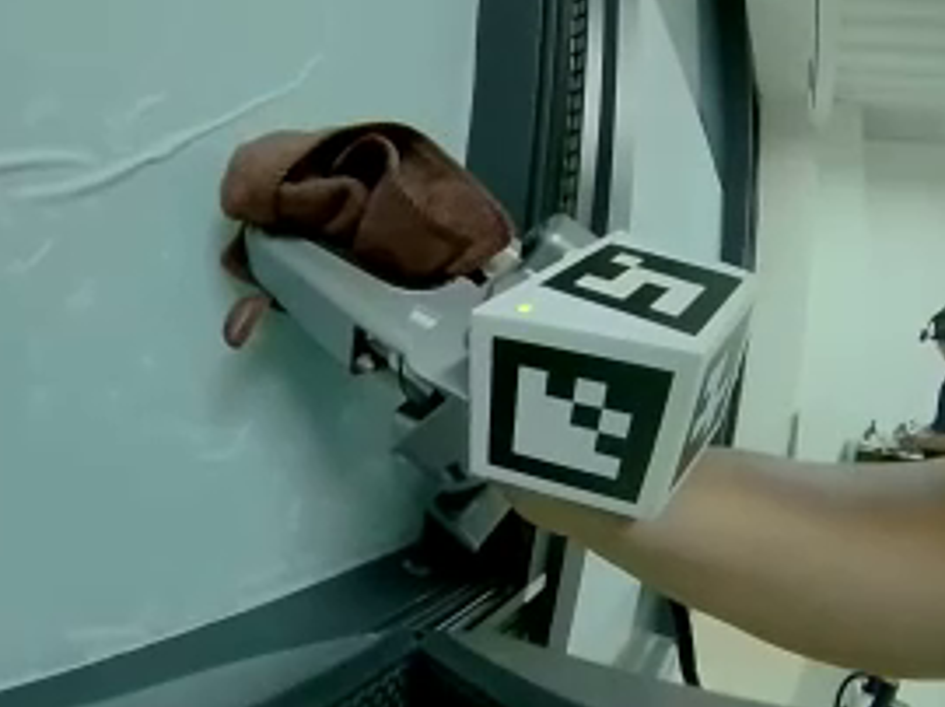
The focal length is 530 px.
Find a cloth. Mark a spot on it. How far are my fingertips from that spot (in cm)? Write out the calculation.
Where the fingertips would meet: at (454, 625), depth ≈ 11.0 cm
Cloth: at (365, 208), depth ≈ 19.5 cm
Forward = object depth - fingertip depth = 19.5 - 11.0 = 8.5 cm
Right of the fingertips ≈ -2.8 cm
Down from the fingertips ≈ -12.0 cm
Distance = sqrt(forward^2 + right^2 + down^2) = sqrt(8.5^2 + (-2.8)^2 + (-12.0)^2) = 15.0 cm
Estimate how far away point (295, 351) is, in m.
0.273
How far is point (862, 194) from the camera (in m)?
2.333
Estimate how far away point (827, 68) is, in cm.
203.8
